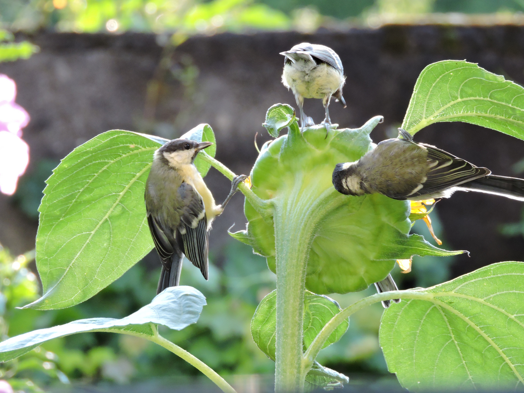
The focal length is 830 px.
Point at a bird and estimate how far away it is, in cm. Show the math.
Pixel: (181, 209)
Edge pixels: (177, 284), (181, 139)
Size in pixels = √((181 - 177)² + (284 - 139)²) = 145 px
Real size ≈ 13.3 cm
Depth = focal length · real size / size in pixels = 830 · 13.3 / 145 = 76.1 cm
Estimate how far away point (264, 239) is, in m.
0.551
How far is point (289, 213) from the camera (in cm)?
52.5
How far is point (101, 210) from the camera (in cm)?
60.5
